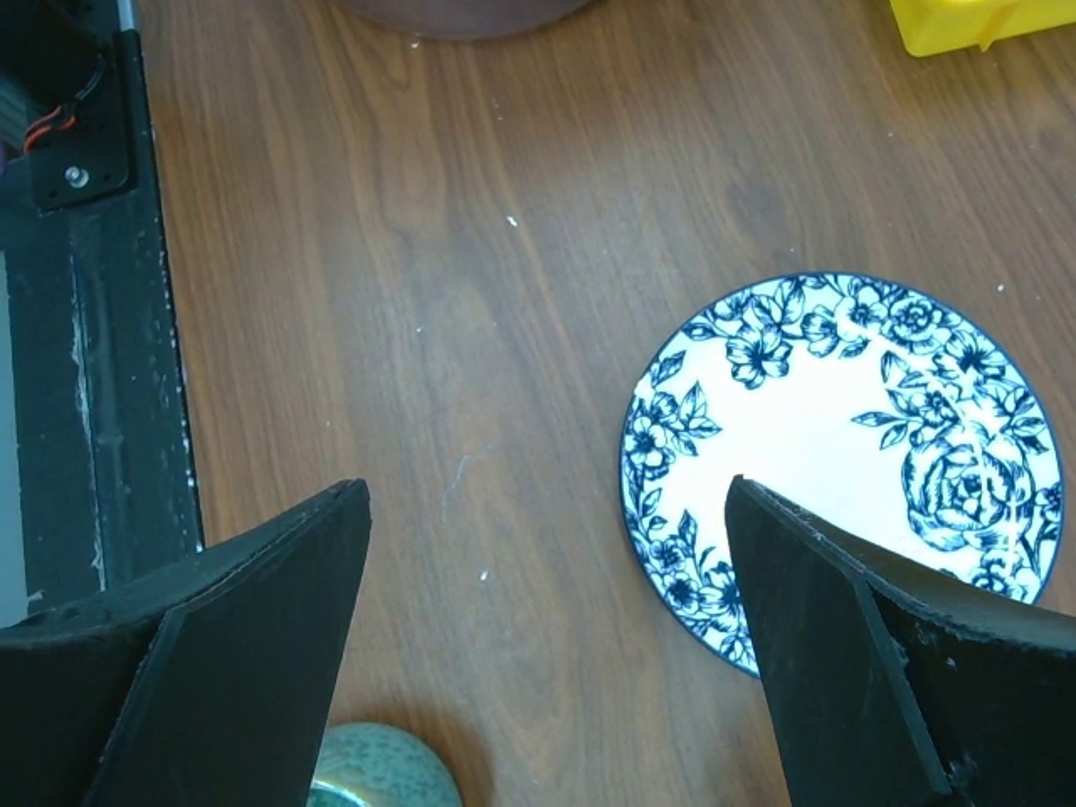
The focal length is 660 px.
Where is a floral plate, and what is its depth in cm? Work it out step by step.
Pixel: (843, 390)
Edges: (624, 513), (1037, 404)
Size in the image = sqrt((1037 - 624)^2 + (513 - 404)^2) = 427 px
Real size ≈ 21.2 cm
Distance = focal length * real size / size in the image = 660 * 21.2 / 427 = 32.8 cm
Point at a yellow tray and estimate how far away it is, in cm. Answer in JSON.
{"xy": [928, 29], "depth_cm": 36.8}
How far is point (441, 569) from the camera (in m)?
0.371
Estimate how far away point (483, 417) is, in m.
0.385
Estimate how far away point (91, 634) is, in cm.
6.3
